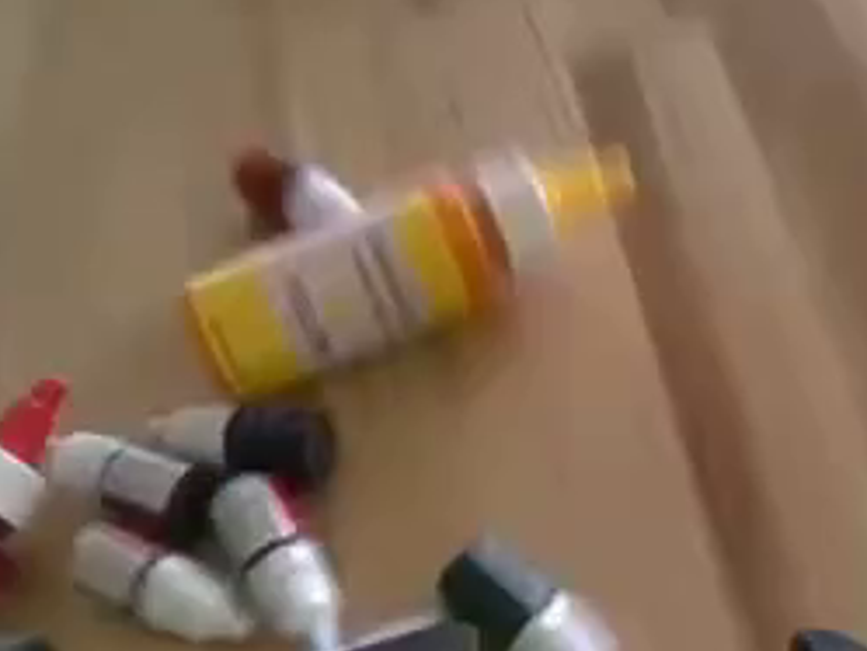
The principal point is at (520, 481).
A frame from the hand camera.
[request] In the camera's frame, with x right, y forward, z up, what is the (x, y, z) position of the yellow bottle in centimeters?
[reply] (-4.7, 28.1, 4.8)
